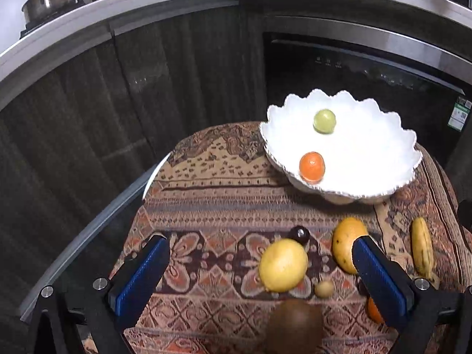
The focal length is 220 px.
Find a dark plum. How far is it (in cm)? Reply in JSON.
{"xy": [298, 235], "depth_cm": 27.4}
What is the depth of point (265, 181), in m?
0.370
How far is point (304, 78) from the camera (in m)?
0.576
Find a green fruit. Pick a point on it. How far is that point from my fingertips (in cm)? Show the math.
Where the fingertips would meet: at (260, 232), depth ≈ 13.1 cm
Green fruit: at (324, 121), depth ≈ 41.9 cm
Ahead = object depth - fingertip depth = 41.9 - 13.1 = 28.8 cm
Right of the fingertips ≈ 12.6 cm
Down from the fingertips ≈ -13.9 cm
Distance = √(ahead² + right² + down²) = √(28.8² + 12.6² + (-13.9)²) = 34.4 cm
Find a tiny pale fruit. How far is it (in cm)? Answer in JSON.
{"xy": [324, 289], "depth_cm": 22.3}
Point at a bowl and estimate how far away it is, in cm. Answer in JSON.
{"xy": [343, 160], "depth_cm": 39.0}
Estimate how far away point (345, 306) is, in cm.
21.7
